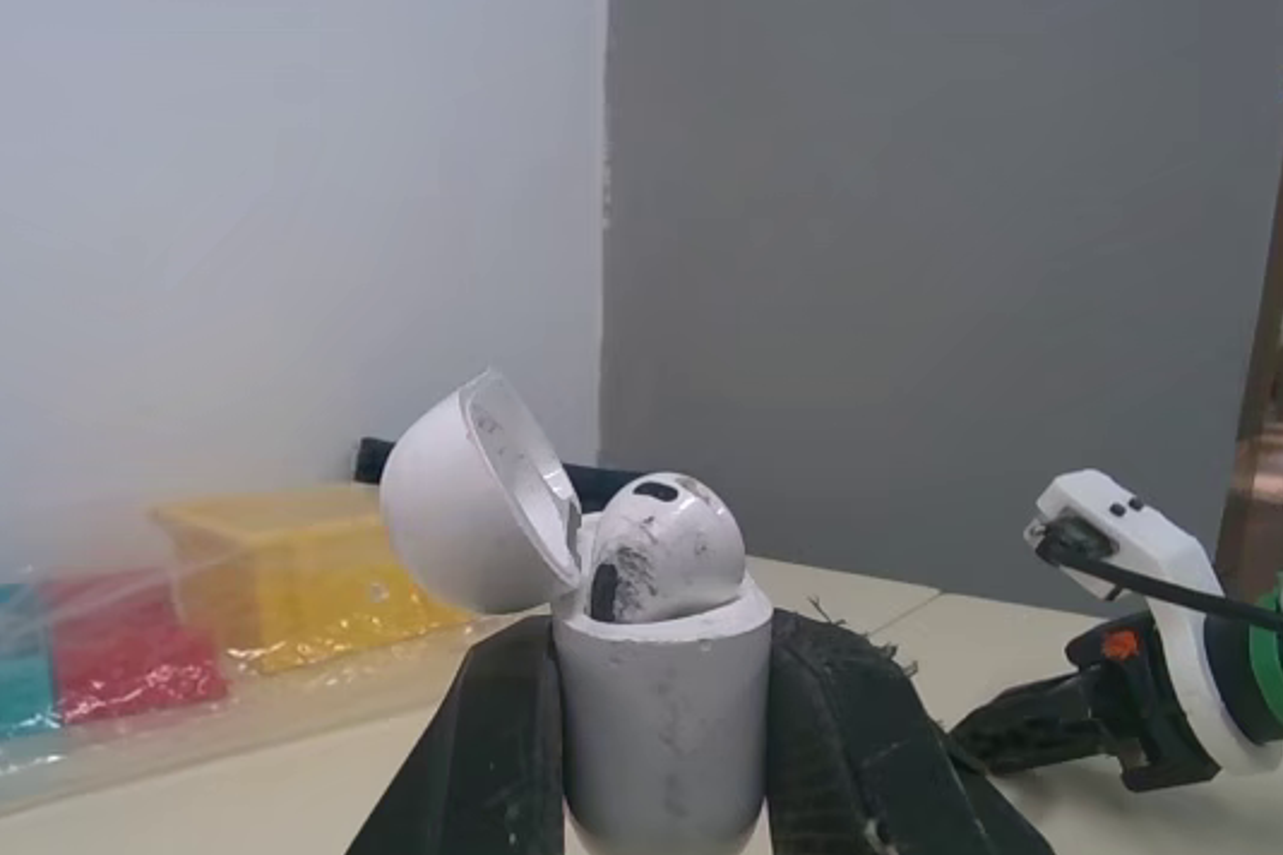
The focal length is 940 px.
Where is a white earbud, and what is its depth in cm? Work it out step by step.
Location: (669, 553)
Edge pixels: (594, 548), (743, 548)
Apparent size = 743 - 594 = 149 px
Real size: about 1.3 cm
Depth = focal length * real size / apparent size = 940 * 1.3 / 149 = 8.2 cm
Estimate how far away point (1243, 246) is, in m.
0.703
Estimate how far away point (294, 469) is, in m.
0.731
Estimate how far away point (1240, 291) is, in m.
0.709
